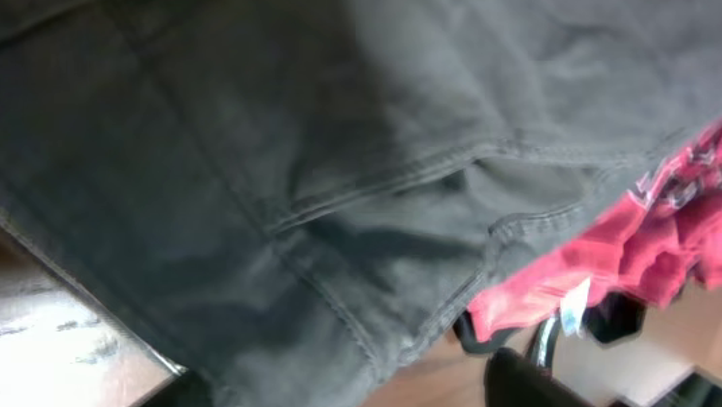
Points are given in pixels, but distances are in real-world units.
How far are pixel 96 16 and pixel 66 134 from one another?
0.99 inches

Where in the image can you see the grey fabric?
(329, 177)

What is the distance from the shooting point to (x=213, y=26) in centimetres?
10.2

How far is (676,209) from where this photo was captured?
0.298m

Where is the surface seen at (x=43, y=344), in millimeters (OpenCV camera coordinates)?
(-77, 34, 103)

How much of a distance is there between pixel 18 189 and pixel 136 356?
5.5cm

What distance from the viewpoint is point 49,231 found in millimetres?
93

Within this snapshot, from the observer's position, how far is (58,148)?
0.299ft

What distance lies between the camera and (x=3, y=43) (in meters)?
0.083

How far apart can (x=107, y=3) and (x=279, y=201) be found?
5.6cm

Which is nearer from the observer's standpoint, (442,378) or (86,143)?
(86,143)

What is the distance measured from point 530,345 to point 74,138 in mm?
269

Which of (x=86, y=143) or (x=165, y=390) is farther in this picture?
(x=86, y=143)

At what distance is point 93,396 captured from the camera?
4.51 inches

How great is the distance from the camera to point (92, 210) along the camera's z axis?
3.70 inches

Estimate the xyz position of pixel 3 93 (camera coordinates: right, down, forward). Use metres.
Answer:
(-0.070, -0.022, 0.085)

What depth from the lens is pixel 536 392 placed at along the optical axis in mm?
70
